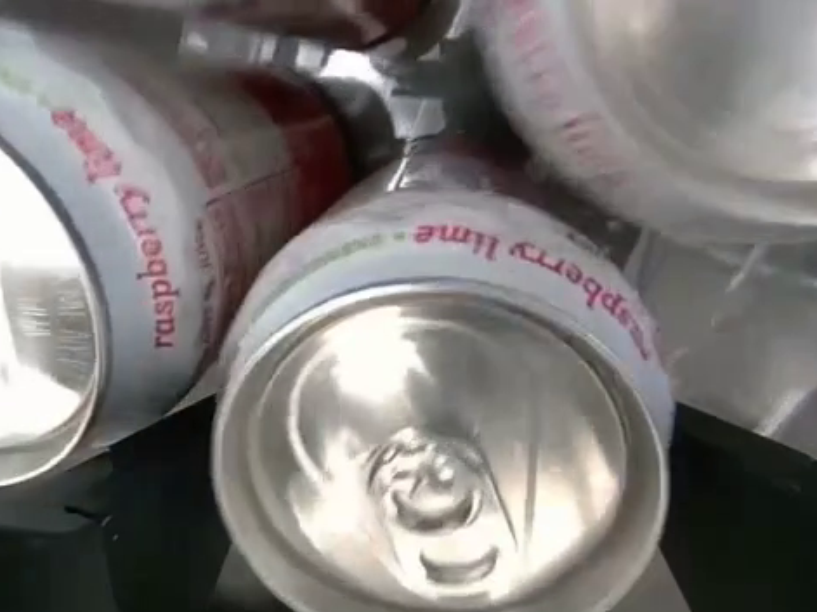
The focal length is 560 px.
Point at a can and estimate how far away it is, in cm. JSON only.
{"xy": [443, 430], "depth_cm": 7.2}
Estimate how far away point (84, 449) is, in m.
0.09
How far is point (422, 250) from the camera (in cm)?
7.1
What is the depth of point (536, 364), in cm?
7.0
